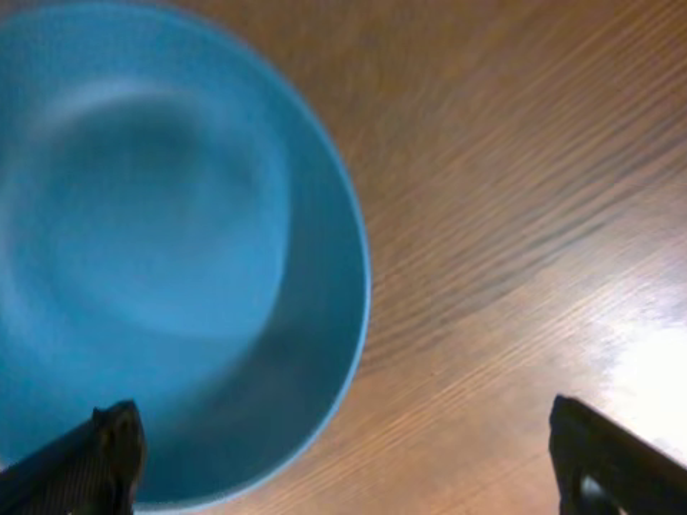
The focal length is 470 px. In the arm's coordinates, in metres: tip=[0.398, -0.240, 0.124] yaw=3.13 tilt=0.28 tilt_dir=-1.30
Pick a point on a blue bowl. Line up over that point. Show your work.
Blue bowl: pixel (125, 248)
Going straight down, the gripper lands at: (354, 306)
Gap right in the picture ≈ -0.113 m
Gap up in the picture ≈ 0.018 m
Picture right, in the arm's axes = (cos(yaw), sin(yaw)) = (cos(3.13), sin(3.13)) = (-1.000, 0.012)
Picture up, in the arm's axes = (-sin(yaw), cos(yaw)) = (-0.012, -1.000)
Move = gap right × picture right + gap up × picture up = -0.113 × (-1.000, 0.012) + 0.018 × (-0.012, -1.000) = (0.113, -0.019) m
Target = tip + move = (0.398, -0.240) + (0.113, -0.019) = (0.511, -0.259) m
Distance to move = √(0.113² + (-0.019)²) = 0.115 m
Lined up to begin with (within 0.02 m)? 0.115 ≥ 0.02, so no
